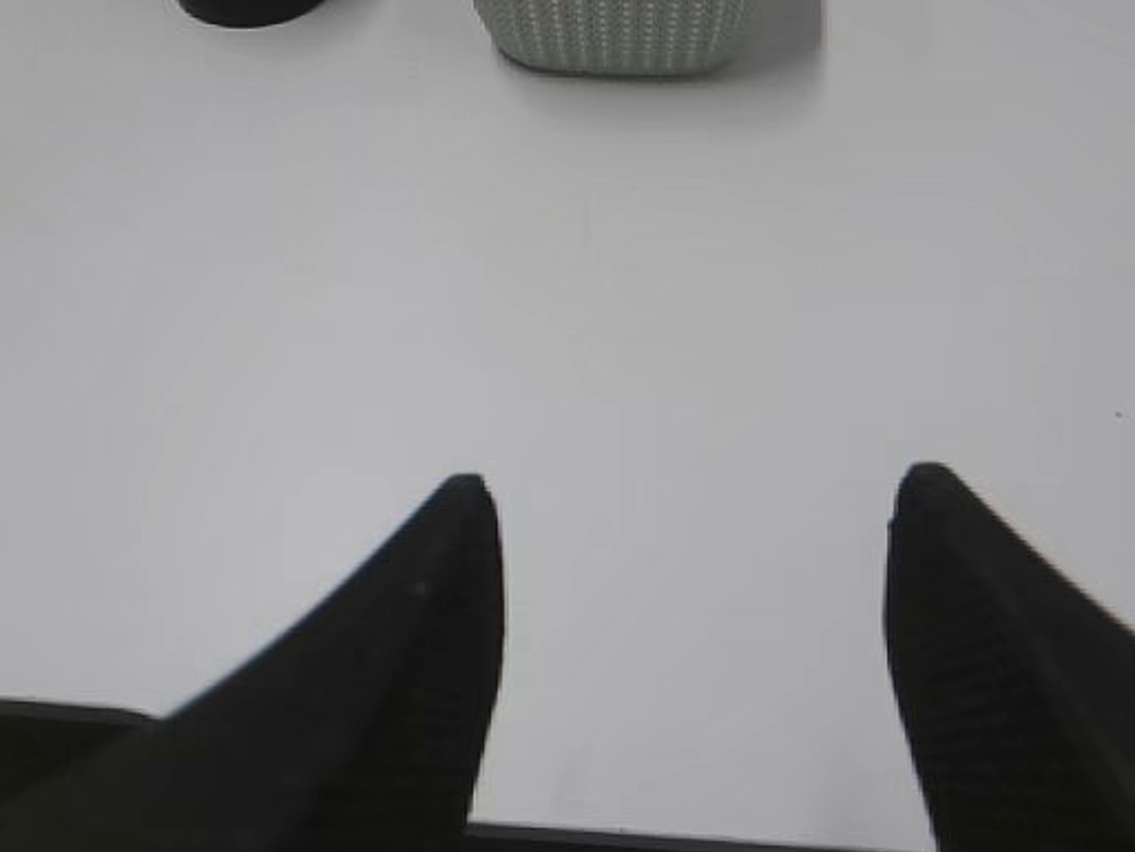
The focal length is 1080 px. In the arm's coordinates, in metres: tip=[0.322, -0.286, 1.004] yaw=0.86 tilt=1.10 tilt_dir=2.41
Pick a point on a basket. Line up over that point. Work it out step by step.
Basket: at (631, 5)
Going straight down, the gripper lands: below the picture
Offset right in the picture ~ -0.017 m
Offset up in the picture ~ 0.339 m
Picture right, in the arm's axes = (cos(yaw), sin(yaw)) = (cos(0.86), sin(0.86)) = (0.652, 0.758)
Picture up, in the arm's axes = (-sin(yaw), cos(yaw)) = (-0.758, 0.652)
Move = offset right * picture right + offset up * picture up = -0.017 * (0.652, 0.758) + 0.339 * (-0.758, 0.652) = (-0.268, 0.208) m
New position = tip + move = (0.322, -0.286) + (-0.268, 0.208) = (0.054, -0.078) m
Distance to move = sqrt((-0.268)**2 + 0.208**2) = 0.339 m
Lined up before the move (within 0.02 m)? 0.339 >= 0.02, so no
